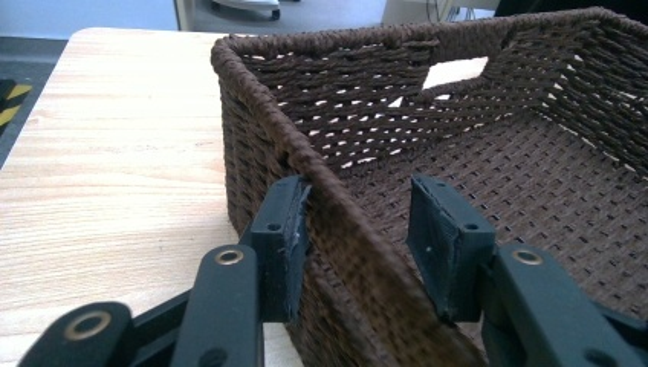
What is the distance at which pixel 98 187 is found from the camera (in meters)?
0.232

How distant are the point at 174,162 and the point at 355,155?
141 mm

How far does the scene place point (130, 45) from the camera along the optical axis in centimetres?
36.4

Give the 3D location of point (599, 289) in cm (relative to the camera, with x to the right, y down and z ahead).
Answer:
(19.0, 7.3, 22.7)

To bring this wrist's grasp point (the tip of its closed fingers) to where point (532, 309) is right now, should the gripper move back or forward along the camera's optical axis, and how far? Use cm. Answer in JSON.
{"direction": "back", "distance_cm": 5.7}

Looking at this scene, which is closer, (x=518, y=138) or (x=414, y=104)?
(x=414, y=104)

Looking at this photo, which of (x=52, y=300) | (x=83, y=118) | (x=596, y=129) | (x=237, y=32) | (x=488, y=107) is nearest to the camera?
(x=52, y=300)

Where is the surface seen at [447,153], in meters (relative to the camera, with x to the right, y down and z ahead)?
(0.108, -0.026, 0.291)

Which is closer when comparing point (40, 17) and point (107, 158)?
point (107, 158)

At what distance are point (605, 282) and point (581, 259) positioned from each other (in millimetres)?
19

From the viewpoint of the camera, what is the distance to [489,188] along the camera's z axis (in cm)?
27.6

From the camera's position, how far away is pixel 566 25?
0.987ft

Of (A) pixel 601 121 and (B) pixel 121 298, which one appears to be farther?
(A) pixel 601 121

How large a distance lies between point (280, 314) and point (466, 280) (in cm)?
4.4

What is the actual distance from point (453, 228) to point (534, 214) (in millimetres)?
235

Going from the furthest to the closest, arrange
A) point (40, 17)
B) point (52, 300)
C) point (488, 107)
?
point (40, 17), point (488, 107), point (52, 300)

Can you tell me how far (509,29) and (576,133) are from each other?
0.537 ft

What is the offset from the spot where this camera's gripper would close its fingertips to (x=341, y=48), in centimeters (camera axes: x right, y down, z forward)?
(0.1, -9.0, 8.8)

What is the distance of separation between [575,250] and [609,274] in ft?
0.082

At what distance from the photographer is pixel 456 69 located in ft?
1.515

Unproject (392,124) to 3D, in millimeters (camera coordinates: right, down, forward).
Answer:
(51, -45, 252)

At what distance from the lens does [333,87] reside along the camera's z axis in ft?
0.694

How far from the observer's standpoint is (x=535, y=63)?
0.309 metres

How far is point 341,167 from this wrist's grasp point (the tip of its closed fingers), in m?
0.139

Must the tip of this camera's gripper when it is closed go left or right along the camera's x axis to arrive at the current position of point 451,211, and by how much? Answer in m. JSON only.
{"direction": "right", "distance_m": 0.022}

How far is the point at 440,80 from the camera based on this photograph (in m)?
0.431

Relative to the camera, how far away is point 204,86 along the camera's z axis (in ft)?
1.099
